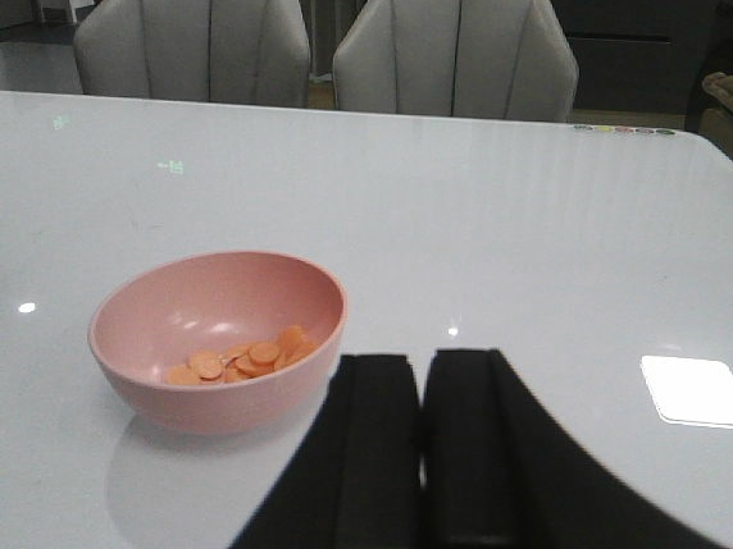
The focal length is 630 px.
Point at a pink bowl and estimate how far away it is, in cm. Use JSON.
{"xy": [221, 300], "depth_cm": 41.0}
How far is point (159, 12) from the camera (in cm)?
134.9
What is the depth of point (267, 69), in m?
1.327
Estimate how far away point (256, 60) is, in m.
1.348
